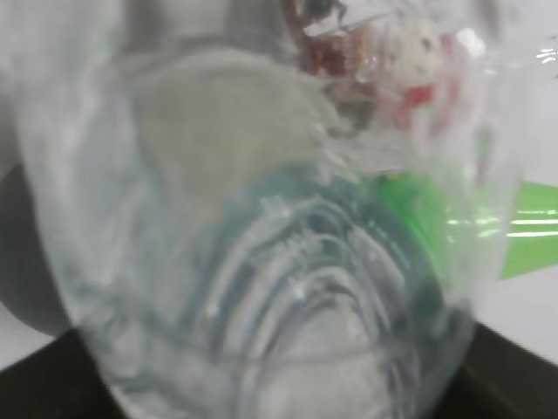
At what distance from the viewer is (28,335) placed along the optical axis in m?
0.175

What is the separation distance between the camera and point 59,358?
0.071m

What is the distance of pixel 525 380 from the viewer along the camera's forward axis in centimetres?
6.4

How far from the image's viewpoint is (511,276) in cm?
31.5

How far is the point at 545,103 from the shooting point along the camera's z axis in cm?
31.9
